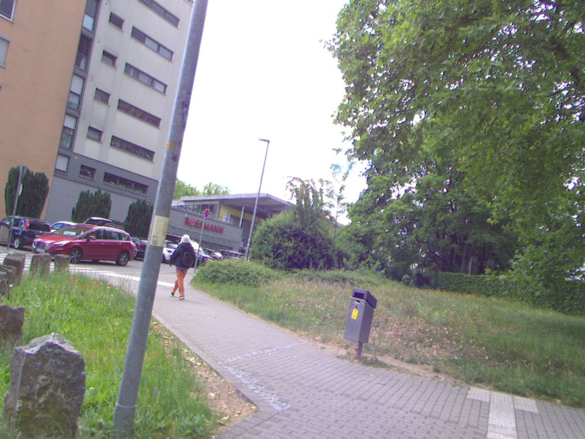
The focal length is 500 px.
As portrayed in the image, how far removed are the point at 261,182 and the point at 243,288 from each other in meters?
7.39

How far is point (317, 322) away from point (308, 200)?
12.6m

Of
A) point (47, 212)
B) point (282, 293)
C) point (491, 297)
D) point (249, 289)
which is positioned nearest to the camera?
point (282, 293)

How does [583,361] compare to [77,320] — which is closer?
[77,320]

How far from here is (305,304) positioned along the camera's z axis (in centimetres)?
1408

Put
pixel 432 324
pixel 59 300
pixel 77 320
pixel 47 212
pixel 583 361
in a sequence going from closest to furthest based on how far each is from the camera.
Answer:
1. pixel 77 320
2. pixel 59 300
3. pixel 583 361
4. pixel 432 324
5. pixel 47 212

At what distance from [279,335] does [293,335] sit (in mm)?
310

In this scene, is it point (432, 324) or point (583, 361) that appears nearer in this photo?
point (583, 361)

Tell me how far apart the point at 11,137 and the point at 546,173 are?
31.6m

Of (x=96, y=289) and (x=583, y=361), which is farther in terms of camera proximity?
(x=96, y=289)

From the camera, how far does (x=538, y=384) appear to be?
7.65 meters

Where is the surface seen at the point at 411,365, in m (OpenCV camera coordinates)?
(2.05, 2.42, 8.37)

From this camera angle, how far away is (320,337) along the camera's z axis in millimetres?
10260

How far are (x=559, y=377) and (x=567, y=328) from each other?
712 cm

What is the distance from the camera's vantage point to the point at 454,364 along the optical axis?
340 inches

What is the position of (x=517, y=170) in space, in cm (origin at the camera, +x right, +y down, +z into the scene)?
(565, -118, 1246)

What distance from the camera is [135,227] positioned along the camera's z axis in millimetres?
36367

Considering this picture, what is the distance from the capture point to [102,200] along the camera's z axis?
32.7m

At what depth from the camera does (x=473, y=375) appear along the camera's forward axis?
7789 millimetres

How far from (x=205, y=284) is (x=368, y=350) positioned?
32.2ft

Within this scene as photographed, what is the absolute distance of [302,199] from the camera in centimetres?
2203

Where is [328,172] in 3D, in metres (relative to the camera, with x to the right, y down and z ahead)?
(2.00, -2.45, 27.70)

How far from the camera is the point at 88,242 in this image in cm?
2157
